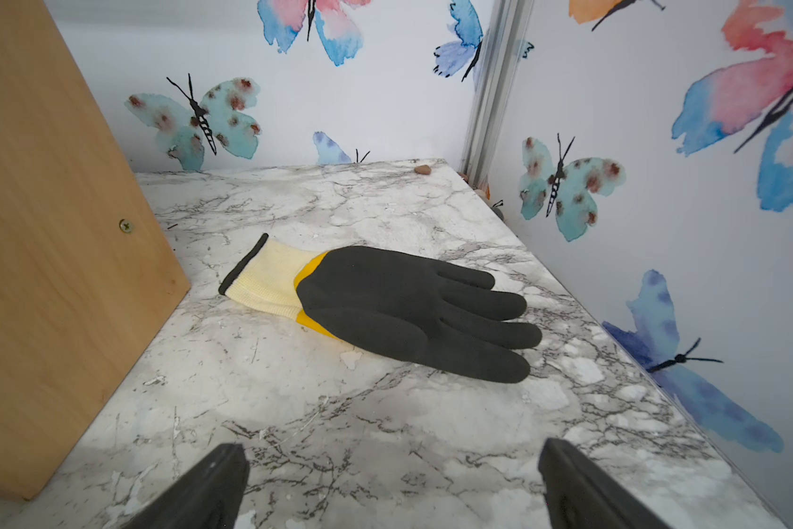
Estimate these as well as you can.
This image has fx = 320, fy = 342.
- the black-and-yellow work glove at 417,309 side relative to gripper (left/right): Right
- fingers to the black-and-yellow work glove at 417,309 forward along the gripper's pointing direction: 138 mm
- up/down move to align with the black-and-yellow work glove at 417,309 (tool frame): Down by 35 mm
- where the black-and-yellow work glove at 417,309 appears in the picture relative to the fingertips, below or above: Above
